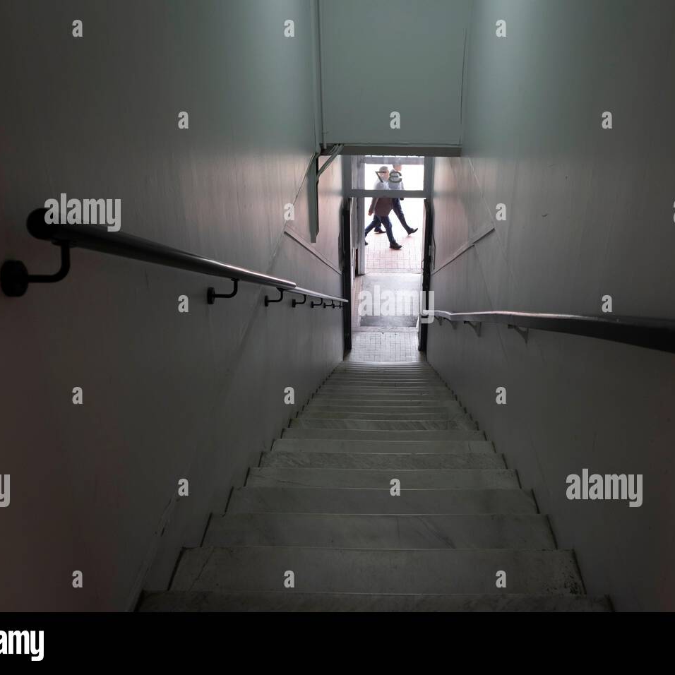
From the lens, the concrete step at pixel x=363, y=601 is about 1.49 metres away.
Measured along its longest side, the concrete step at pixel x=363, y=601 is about 1.25 metres.
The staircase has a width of 1.17 metres.
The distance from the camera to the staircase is 1.92 metres.
